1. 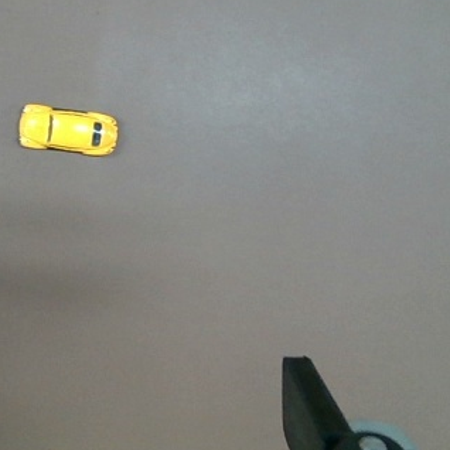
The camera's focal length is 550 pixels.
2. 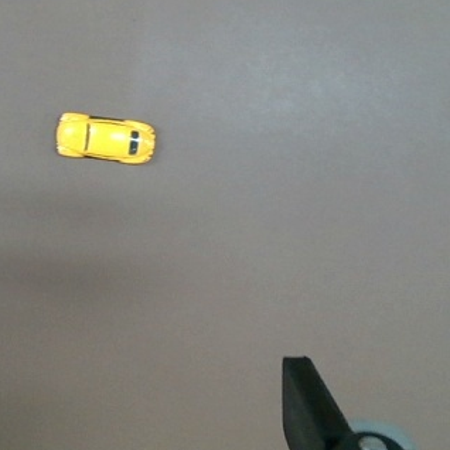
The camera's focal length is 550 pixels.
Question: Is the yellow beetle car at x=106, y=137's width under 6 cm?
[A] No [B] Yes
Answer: [B]

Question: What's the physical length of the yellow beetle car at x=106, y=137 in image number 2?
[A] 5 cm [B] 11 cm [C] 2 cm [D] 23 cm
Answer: [B]

